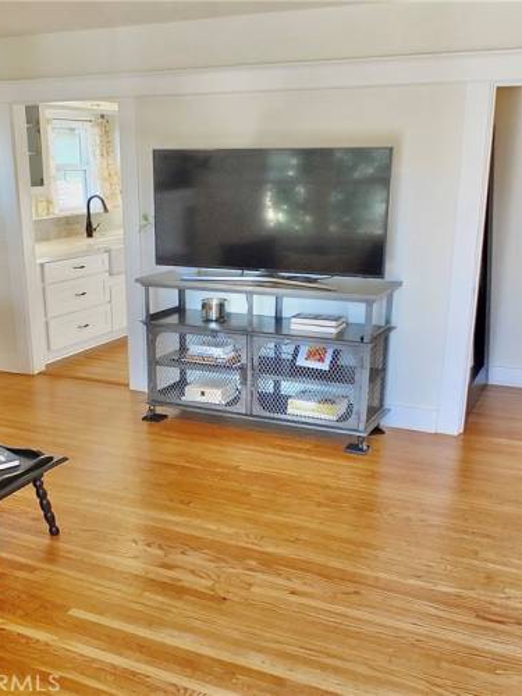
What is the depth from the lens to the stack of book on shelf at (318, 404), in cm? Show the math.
Opposite edges: (286, 403), (350, 409)
Physical size across the line of sight ~ 35.5 cm
Size in the image = sqrt((350 - 286)**2 + (409 - 403)**2) = 64 px
Focal length ~ 710 px
Distance from the camera = focal length * physical size / size in the image = 710 * 35.5 / 64 = 393.8 cm
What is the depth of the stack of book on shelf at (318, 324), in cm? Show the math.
Opposite edges: (289, 323), (346, 326)
Physical size across the line of sight ~ 30.9 cm
Size in the image = sqrt((346 - 289)**2 + (326 - 323)**2) = 57 px
Distance from the camera = focal length * physical size / size in the image = 710 * 30.9 / 57 = 384.9 cm
